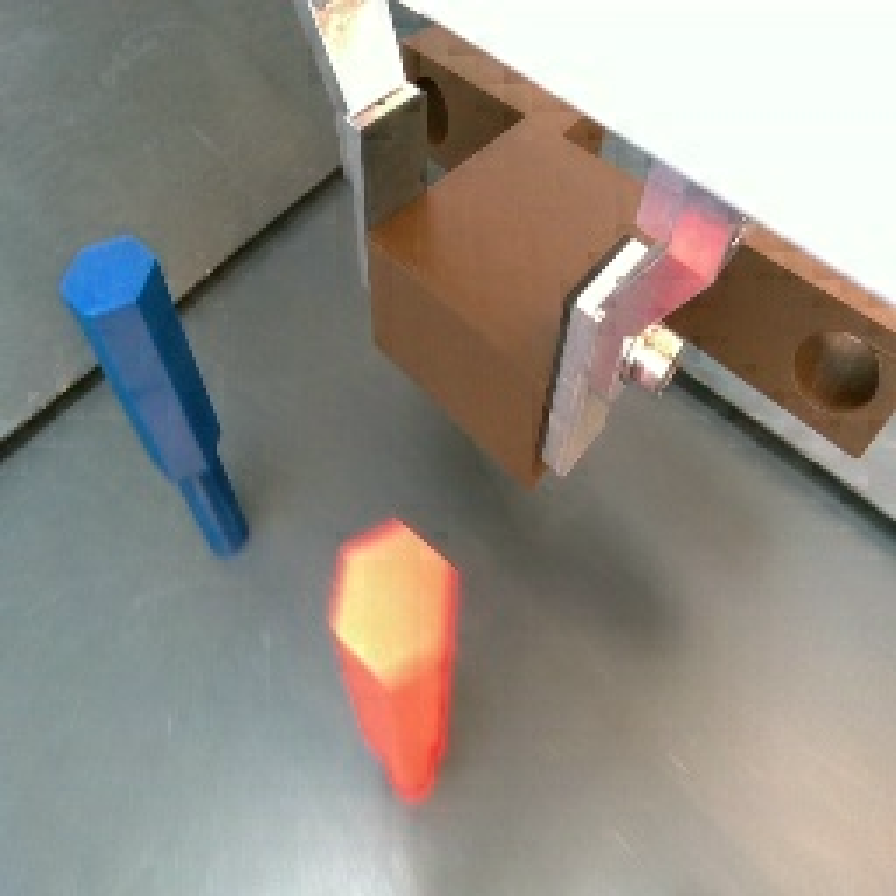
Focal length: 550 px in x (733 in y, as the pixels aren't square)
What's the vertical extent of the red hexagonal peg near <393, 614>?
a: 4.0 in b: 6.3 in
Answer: a
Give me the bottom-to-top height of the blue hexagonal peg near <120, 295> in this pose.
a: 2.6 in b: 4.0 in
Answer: b
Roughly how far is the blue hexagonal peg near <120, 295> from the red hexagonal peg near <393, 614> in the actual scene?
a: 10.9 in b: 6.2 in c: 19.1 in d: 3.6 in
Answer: d
